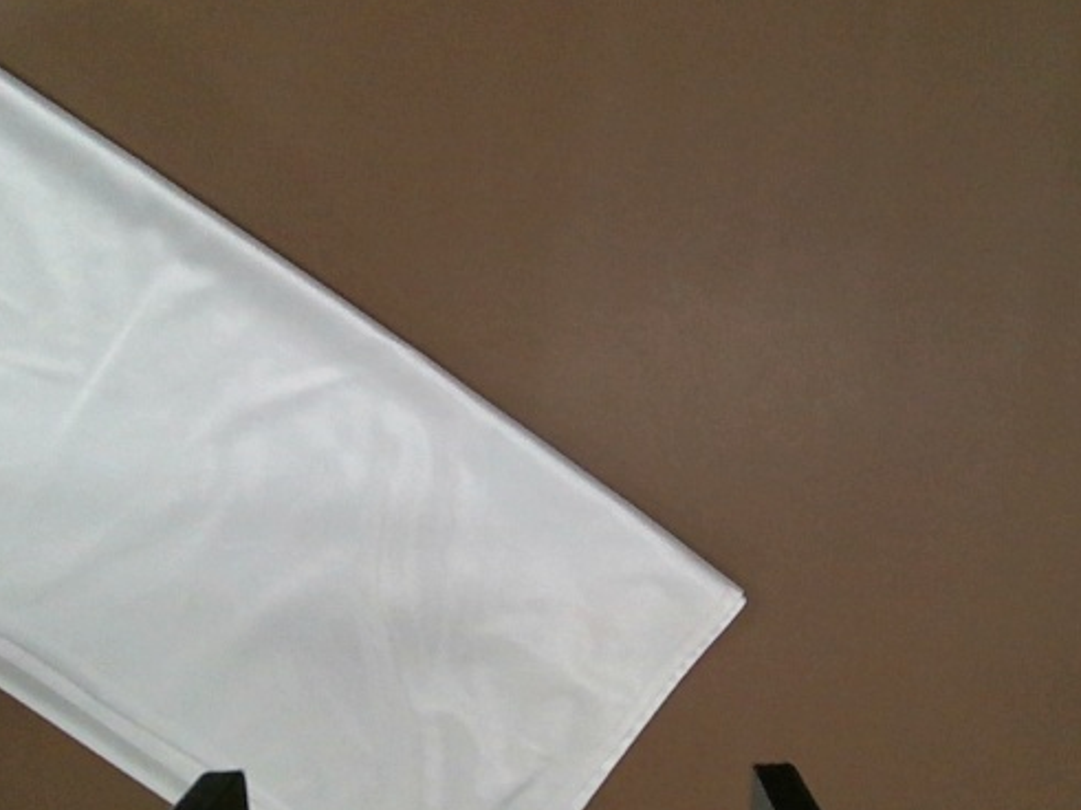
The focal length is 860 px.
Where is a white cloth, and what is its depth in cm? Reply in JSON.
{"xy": [190, 507], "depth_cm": 58.3}
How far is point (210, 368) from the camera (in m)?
0.577
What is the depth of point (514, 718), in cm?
58.7
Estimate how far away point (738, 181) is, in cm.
57.1
